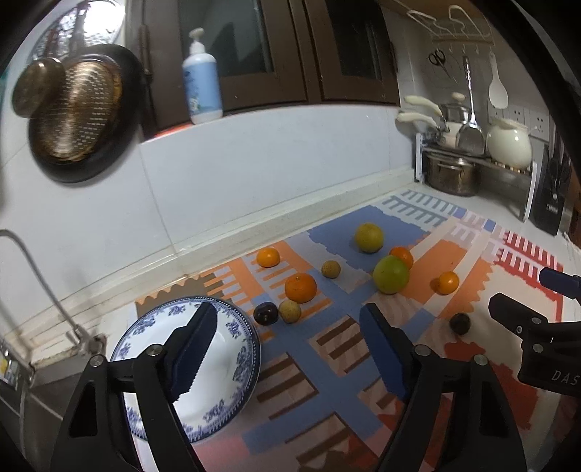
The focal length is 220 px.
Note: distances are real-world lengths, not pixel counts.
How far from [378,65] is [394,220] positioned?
20.36 inches

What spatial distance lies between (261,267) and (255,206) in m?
0.12

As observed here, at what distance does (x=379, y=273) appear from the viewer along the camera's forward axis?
260 millimetres

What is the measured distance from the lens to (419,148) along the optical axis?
553 millimetres

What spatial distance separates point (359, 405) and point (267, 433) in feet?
0.29

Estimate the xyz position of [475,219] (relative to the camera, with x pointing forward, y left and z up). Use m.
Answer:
(0.378, -0.437, 0.063)

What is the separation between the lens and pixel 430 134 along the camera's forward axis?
55.8 centimetres

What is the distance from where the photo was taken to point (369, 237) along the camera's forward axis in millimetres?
332

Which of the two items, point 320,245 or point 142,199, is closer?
point 142,199

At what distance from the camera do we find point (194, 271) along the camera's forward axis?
38.1 cm

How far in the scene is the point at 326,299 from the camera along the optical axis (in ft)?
0.93

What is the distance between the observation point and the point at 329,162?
0.46 metres

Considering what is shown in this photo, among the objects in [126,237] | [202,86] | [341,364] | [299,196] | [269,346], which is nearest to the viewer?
[341,364]

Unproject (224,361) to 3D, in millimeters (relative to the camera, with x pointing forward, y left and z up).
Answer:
(216, 69, -127)

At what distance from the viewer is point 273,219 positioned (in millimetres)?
428

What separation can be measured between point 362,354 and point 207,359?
17.2 cm

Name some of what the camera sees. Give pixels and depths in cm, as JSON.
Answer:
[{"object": "blue-patterned plate", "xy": [239, 348], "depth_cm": 22.6}]

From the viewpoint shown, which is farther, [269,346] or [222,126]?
[222,126]
